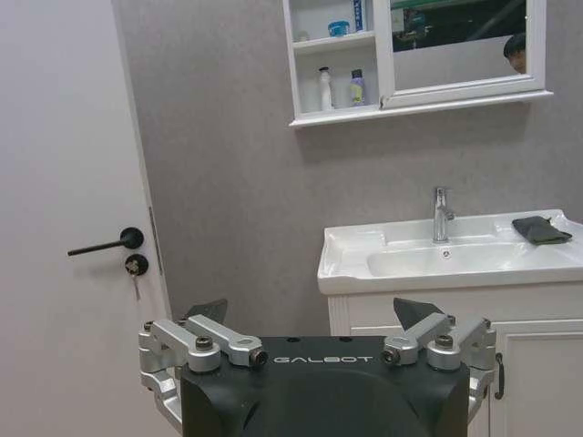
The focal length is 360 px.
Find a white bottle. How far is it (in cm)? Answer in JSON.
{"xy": [324, 72], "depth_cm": 118.1}
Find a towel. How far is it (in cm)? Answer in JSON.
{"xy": [537, 229], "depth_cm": 109.8}
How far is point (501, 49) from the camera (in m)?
1.064
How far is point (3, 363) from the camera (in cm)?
82.6
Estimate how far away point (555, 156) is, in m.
1.166
